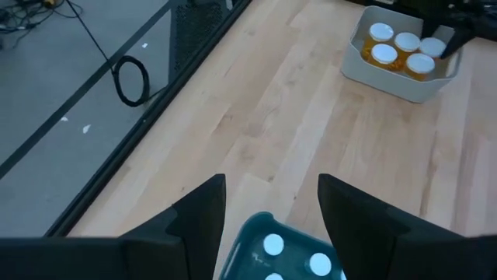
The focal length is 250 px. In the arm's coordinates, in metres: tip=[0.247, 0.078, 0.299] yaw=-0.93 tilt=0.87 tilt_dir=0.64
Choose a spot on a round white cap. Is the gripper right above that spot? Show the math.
Round white cap: pixel (273, 244)
Spot straight below the gripper: (258, 255)
Gap right in the picture ≈ 0.020 m
Gap up in the picture ≈ 0.008 m
Picture right, in the arm's axes = (cos(yaw), sin(yaw)) = (cos(-0.93), sin(-0.93)) = (0.598, -0.802)
Picture up, in the arm's axes = (-sin(yaw), cos(yaw)) = (0.802, 0.598)
Move = gap right · picture right + gap up · picture up = 0.020 · (0.598, -0.802) + 0.008 · (0.802, 0.598) = (0.018, -0.011) m
New position = tip + move = (0.247, 0.078) + (0.018, -0.011) = (0.265, 0.067) m
Distance to move = √(0.018² + (-0.011)²) = 0.021 m
Lined up (within 0.02 m)? 0.021 ≥ 0.02, so no
